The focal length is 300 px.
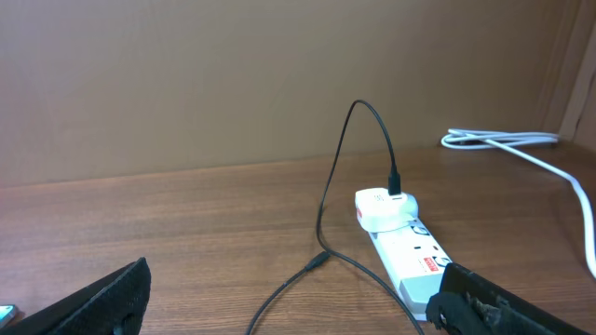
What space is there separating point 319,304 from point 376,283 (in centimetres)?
6.6

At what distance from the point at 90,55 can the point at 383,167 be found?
57.3 centimetres

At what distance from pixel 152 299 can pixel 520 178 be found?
559mm

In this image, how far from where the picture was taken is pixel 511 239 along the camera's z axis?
1.180ft

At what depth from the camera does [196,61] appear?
0.554m

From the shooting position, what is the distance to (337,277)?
1.097 feet

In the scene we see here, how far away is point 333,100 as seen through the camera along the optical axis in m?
0.592

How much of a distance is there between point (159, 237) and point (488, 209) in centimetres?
46.7

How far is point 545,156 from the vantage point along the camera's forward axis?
1.781ft

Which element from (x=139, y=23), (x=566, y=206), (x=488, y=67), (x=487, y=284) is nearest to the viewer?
(x=487, y=284)

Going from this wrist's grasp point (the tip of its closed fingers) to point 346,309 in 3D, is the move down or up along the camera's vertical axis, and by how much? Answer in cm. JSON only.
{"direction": "down", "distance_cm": 10.6}

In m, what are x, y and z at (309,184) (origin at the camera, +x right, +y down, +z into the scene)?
(0.026, 0.031, 0.533)

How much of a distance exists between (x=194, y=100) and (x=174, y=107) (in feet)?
0.140

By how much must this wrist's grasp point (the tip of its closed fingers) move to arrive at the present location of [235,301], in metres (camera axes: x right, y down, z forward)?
(-0.063, 0.107, 0.224)

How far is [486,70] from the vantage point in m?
0.574

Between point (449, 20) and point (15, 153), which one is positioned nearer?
point (449, 20)

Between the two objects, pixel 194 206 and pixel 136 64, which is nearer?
pixel 194 206

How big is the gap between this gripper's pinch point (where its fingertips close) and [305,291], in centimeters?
24.7

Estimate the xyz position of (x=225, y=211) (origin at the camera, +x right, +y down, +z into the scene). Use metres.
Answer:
(-0.110, 0.071, 0.480)

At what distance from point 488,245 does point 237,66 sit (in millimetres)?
483

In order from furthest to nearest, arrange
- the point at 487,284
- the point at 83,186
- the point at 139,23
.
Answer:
the point at 83,186 → the point at 139,23 → the point at 487,284

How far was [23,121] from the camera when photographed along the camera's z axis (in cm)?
59.3

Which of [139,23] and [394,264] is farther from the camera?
[139,23]

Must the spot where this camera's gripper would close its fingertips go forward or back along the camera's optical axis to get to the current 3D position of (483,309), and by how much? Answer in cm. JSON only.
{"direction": "back", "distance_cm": 2.1}

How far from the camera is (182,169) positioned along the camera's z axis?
25.44 inches

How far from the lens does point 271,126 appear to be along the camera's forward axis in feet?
2.006

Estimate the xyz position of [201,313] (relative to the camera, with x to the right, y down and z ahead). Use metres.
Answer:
(-0.096, 0.150, 0.308)
